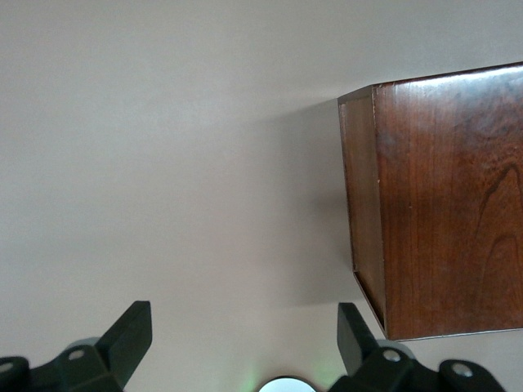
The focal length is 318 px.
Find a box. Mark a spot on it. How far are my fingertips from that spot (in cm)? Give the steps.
Where the fingertips would meet: pixel (244, 319), depth ≈ 16.4 cm
Box: pixel (441, 204), depth ≈ 38.9 cm
Forward = object depth − fingertip depth = 38.9 − 16.4 = 22.5 cm
Right of the fingertips ≈ 23.0 cm
Down from the fingertips ≈ -5.6 cm
Total distance = √(forward² + right² + down²) = √(22.5² + 23.0² + (-5.6)²) = 32.7 cm
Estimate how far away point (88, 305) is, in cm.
68.5
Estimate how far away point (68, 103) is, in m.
0.59
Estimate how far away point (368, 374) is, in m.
0.10
